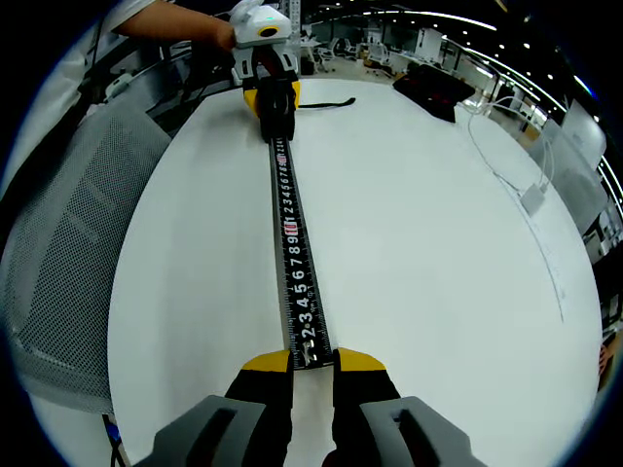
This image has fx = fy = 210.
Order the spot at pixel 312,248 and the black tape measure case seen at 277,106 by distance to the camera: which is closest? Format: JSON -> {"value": "spot at pixel 312,248"}
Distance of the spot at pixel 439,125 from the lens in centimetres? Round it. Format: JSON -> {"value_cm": 32}
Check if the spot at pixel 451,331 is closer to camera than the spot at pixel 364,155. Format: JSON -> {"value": true}
